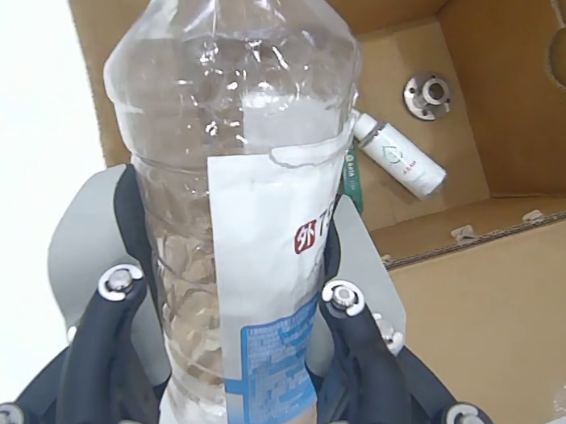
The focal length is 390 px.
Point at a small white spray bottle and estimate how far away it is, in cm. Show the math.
Position in the image: (401, 164)
Edge pixels: (382, 168), (407, 138)
Size in pixels = √((407 − 382)² + (168 − 138)²) = 39 px
Physical size ≈ 4.2 cm
Depth = focal length × physical size ÷ size in pixels = 390 × 4.2 ÷ 39 = 42.0 cm
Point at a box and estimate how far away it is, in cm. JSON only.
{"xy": [542, 164], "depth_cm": 33.9}
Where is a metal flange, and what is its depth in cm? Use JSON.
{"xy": [428, 94], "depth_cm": 42.7}
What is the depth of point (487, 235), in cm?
28.1
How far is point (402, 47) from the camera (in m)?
0.44
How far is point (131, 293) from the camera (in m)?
0.09
